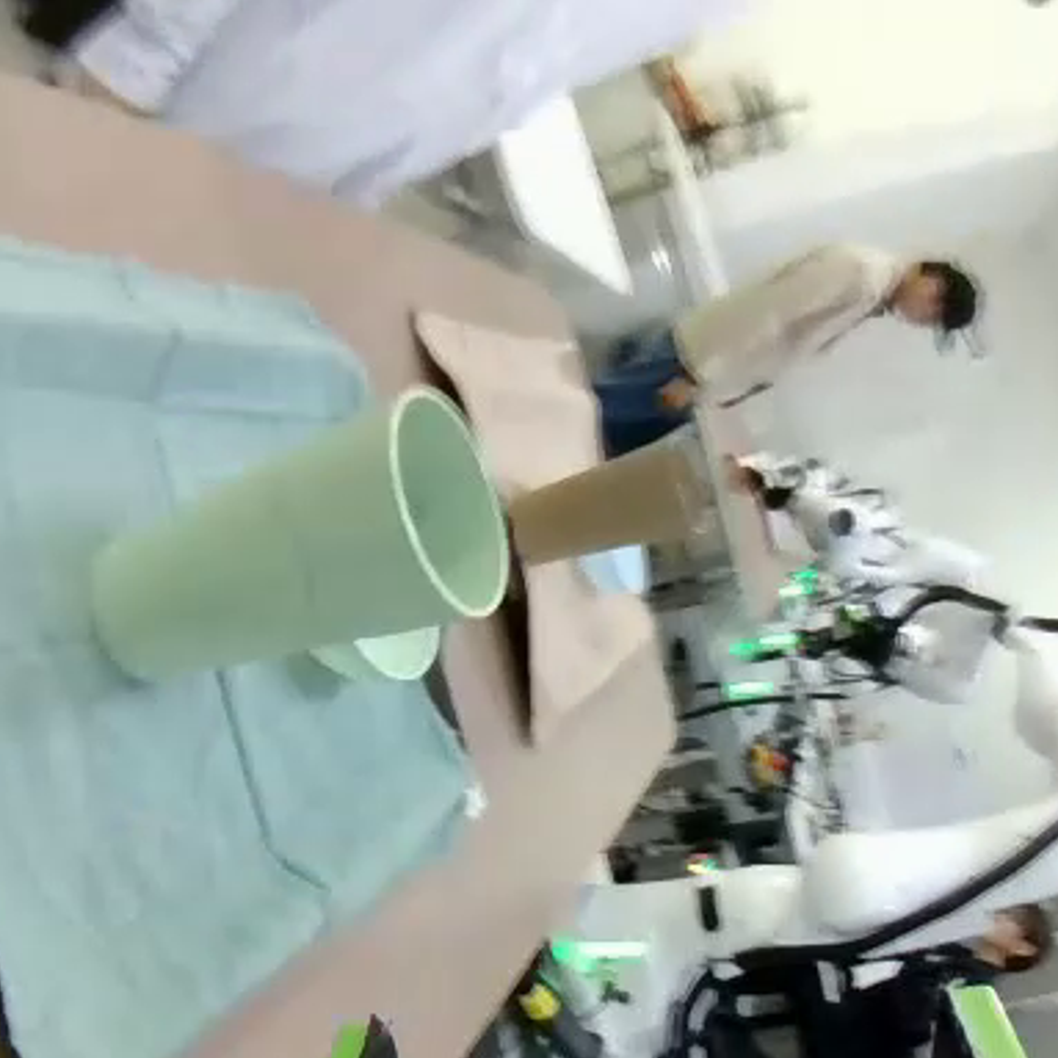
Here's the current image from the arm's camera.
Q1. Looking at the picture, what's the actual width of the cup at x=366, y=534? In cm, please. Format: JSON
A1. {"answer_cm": 6.9}

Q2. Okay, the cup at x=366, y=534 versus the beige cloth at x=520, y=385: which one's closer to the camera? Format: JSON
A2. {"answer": "cup"}

